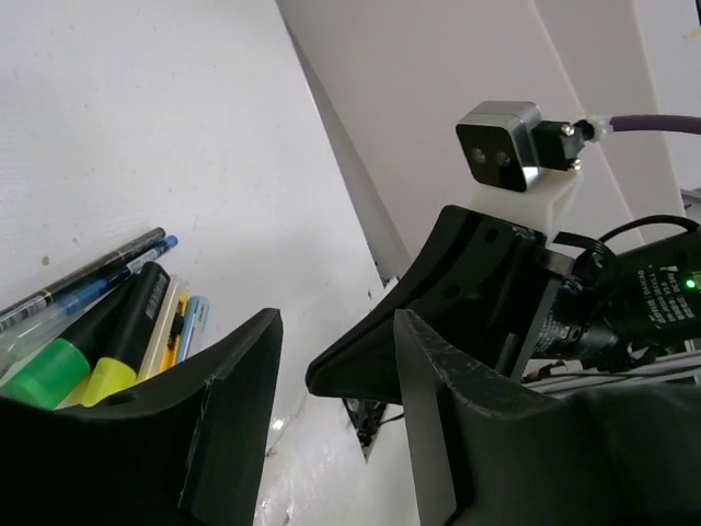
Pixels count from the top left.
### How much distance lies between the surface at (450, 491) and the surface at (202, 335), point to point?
~298 millimetres

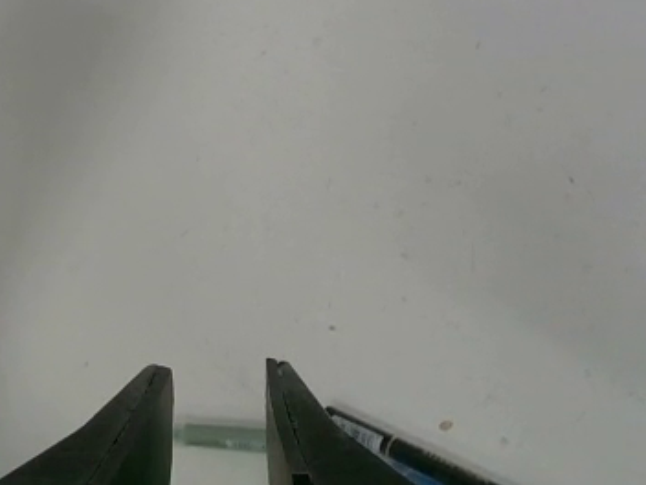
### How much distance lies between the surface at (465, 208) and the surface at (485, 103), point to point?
~49 millimetres

